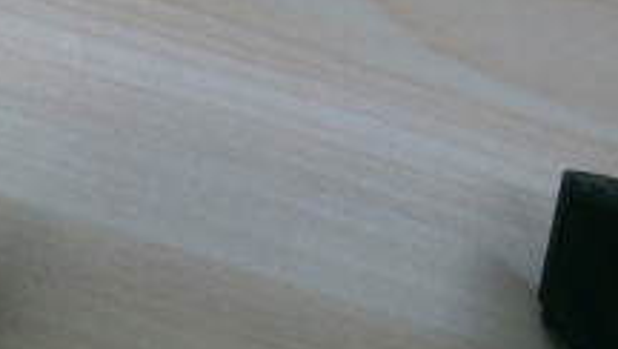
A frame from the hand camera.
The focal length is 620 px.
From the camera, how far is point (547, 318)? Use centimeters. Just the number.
10
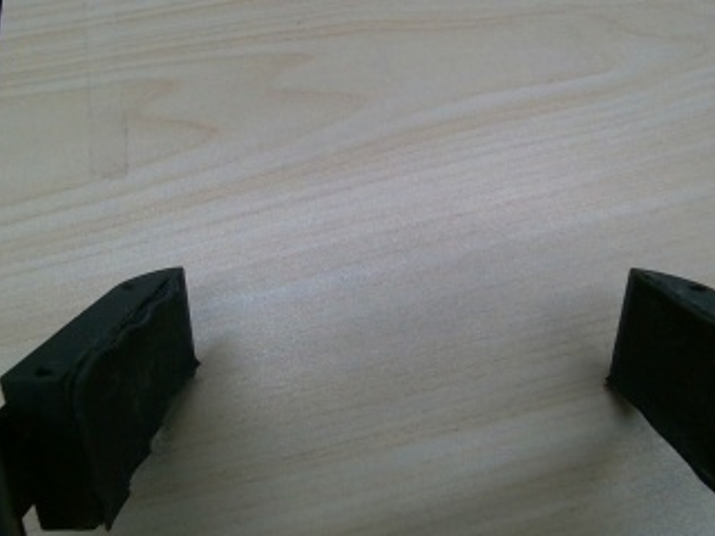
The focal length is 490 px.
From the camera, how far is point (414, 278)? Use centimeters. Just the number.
11
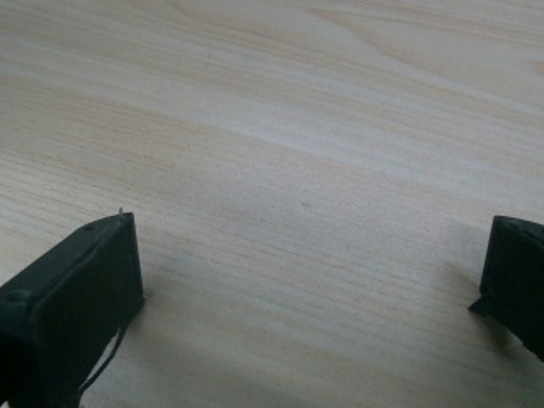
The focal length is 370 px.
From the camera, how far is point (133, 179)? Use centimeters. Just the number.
11
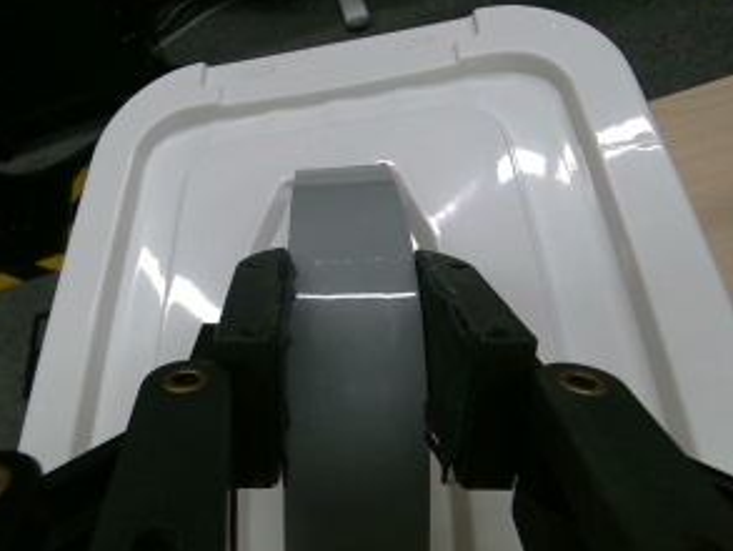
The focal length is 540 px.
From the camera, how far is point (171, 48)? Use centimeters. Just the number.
170
